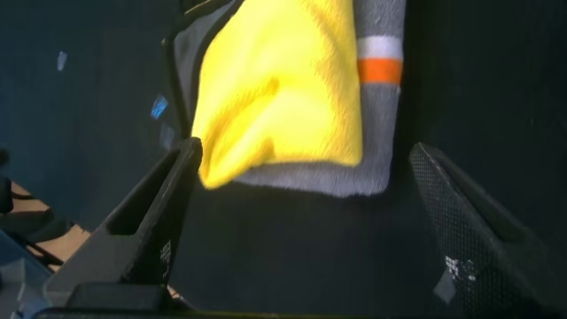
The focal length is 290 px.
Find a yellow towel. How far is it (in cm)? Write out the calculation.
Pixel: (278, 111)
Opposite edges: (198, 96), (358, 84)
Apparent size = √((358 - 198)² + (96 - 84)²) = 160 px
True size ≈ 11.6 cm
Depth = focal length · true size / apparent size = 290 · 11.6 / 160 = 21.0 cm
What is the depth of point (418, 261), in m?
0.238
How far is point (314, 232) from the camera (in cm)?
27.4
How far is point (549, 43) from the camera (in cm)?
19.7
